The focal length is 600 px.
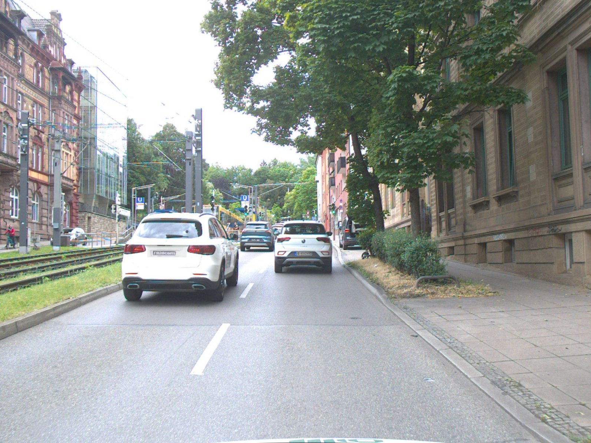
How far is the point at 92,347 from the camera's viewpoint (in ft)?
24.1

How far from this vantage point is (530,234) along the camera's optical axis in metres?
14.0

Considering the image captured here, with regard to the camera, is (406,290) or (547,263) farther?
(547,263)

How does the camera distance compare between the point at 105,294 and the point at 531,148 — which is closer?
the point at 105,294

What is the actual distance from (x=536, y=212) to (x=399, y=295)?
4332 mm

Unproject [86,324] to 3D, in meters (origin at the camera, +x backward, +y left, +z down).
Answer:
(-8.97, 3.13, 1.47)

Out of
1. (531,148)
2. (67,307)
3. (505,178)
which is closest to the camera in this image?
(67,307)

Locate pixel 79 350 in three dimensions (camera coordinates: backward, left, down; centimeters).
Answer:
(-722, 260, 147)

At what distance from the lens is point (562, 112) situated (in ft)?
42.0

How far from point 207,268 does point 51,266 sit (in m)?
11.2

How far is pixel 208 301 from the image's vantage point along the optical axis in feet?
34.9

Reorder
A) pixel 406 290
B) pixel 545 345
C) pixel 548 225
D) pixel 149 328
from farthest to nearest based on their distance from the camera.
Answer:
1. pixel 548 225
2. pixel 406 290
3. pixel 149 328
4. pixel 545 345

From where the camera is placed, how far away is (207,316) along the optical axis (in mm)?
9695

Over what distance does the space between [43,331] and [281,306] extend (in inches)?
163

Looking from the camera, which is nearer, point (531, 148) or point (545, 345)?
point (545, 345)

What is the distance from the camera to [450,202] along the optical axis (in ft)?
69.9

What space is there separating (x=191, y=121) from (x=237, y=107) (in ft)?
28.5

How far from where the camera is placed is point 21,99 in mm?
52254

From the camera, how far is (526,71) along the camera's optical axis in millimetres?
14011

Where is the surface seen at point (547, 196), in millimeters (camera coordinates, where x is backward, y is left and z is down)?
(-13012, -5539, -521)

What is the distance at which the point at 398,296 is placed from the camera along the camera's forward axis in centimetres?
1152

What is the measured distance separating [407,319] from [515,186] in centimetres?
688

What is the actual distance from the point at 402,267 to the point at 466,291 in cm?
325
